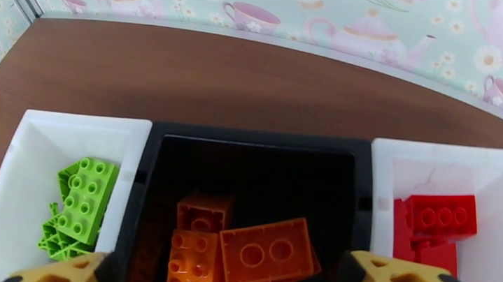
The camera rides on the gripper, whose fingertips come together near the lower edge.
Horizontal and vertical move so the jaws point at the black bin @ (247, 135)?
0.3 centimetres right and 1.3 centimetres up
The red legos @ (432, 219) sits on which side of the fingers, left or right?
right
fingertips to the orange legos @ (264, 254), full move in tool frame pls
1.3 centimetres right, 5.2 centimetres down and 4.8 centimetres forward
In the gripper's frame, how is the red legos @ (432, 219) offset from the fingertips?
13.1 centimetres right, 4.3 centimetres down and 5.2 centimetres forward
